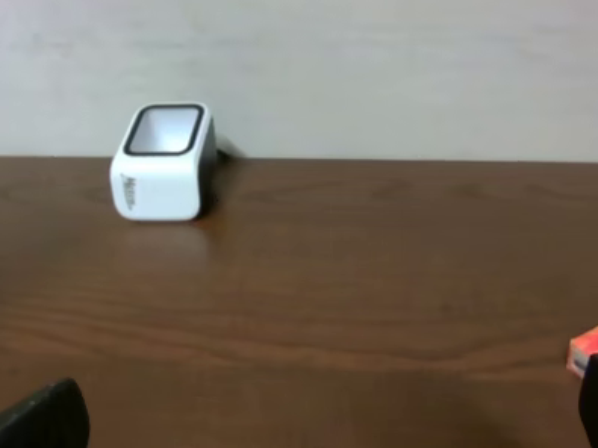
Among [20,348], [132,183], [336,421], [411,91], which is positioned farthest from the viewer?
[411,91]

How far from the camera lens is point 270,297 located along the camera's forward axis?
0.392 m

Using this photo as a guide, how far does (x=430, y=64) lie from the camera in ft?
1.753

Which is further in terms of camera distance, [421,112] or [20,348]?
[421,112]

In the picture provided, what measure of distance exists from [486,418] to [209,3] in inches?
18.80

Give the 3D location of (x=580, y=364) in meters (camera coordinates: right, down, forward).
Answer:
(0.175, 0.087, 0.295)

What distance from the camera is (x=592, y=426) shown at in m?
0.089

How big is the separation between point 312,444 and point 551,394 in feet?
0.492

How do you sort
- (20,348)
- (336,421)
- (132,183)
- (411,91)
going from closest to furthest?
(336,421) < (20,348) < (132,183) < (411,91)

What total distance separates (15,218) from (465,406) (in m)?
0.479

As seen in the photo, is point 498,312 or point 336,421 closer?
point 336,421

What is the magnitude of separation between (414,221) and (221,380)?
0.254 meters

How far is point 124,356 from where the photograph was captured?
34.4 cm

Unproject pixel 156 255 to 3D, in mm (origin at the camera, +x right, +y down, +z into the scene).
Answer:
(-129, 28, 454)

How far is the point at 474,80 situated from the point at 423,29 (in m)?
0.082

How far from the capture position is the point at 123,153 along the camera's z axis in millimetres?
492

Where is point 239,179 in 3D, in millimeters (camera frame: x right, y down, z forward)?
(-69, -53, 588)

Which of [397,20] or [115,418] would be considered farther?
[397,20]

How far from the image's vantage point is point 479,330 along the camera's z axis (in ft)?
1.133

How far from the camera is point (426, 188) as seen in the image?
1.790 feet

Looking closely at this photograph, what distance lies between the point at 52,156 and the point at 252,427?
522mm

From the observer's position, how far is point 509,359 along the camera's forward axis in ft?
1.047

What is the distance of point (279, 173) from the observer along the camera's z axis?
59.6 centimetres
